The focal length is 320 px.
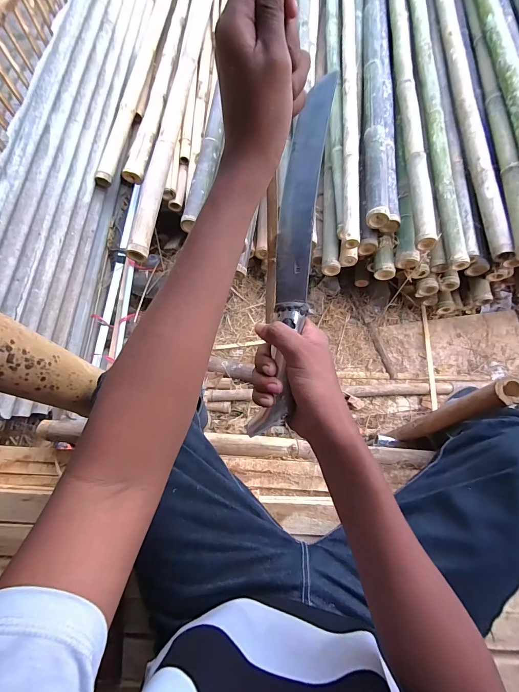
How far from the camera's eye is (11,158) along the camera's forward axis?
3.740 ft

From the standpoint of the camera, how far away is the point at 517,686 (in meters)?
0.517

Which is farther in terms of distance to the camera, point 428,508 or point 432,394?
point 432,394

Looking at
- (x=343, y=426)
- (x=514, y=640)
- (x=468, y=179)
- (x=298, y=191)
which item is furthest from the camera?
(x=468, y=179)

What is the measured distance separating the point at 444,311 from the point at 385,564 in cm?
151.9

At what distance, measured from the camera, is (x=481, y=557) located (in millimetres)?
395

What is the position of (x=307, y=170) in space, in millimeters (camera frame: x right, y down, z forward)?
(52, -192, 351)

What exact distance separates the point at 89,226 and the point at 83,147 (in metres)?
0.354

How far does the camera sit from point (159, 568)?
1.344ft

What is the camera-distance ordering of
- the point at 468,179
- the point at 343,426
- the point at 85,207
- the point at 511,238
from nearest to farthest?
the point at 343,426 → the point at 511,238 → the point at 468,179 → the point at 85,207

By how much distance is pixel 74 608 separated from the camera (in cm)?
17.5

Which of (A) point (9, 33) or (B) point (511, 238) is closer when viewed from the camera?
(B) point (511, 238)

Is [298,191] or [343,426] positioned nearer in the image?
[343,426]

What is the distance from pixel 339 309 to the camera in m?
1.593

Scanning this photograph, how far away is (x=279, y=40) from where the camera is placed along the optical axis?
21.6 centimetres

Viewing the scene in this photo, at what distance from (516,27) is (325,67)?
851mm

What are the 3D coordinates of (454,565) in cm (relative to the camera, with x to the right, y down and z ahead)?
(24.5, 27.6, 40.5)

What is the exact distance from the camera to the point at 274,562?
441mm

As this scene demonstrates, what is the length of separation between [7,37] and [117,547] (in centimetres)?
206.0

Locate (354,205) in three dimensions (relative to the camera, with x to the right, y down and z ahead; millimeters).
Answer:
(350, -516, 1182)

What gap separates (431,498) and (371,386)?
3.276 feet

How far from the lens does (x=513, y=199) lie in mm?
1225

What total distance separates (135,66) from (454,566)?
2.467m
